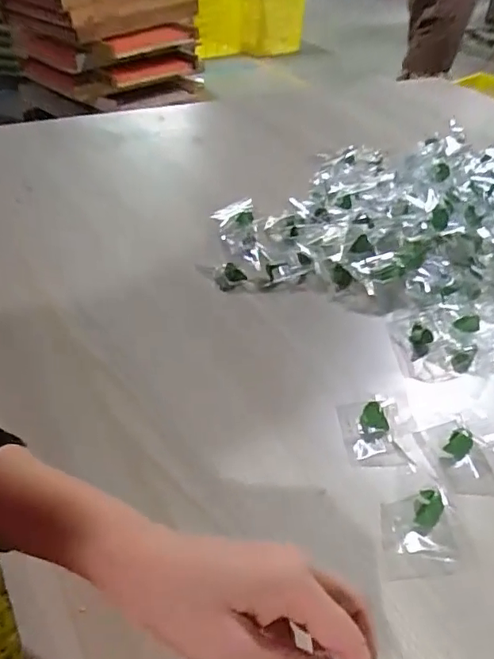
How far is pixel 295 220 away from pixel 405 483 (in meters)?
0.38

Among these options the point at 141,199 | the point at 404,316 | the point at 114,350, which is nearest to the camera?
the point at 114,350

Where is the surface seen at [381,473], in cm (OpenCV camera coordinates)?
(10.6, 11.5, 41.9)

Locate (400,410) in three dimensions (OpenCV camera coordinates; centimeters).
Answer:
(13.5, 7.1, 46.4)

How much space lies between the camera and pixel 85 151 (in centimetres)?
81.2

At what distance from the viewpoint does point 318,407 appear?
0.47 m

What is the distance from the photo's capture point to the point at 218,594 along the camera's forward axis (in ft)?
0.82

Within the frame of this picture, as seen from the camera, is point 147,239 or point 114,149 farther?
point 114,149

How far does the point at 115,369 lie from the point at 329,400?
7.69 inches

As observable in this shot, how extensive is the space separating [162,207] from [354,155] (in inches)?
12.41

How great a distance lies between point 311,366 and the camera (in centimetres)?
50.7

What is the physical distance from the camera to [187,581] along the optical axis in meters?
0.25

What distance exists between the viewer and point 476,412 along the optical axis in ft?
1.54

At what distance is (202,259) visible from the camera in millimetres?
654

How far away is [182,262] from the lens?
0.66 metres

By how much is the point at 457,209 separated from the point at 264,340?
1.072 feet

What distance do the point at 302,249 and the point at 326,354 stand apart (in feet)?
0.60

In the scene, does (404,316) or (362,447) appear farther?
(404,316)

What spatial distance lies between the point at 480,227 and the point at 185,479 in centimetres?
48.5

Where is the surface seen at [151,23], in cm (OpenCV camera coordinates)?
(-28.6, -92.1, 166.8)

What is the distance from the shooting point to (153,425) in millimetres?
445

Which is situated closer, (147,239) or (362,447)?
(362,447)

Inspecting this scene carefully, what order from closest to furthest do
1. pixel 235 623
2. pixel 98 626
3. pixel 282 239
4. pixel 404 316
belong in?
pixel 235 623
pixel 98 626
pixel 404 316
pixel 282 239
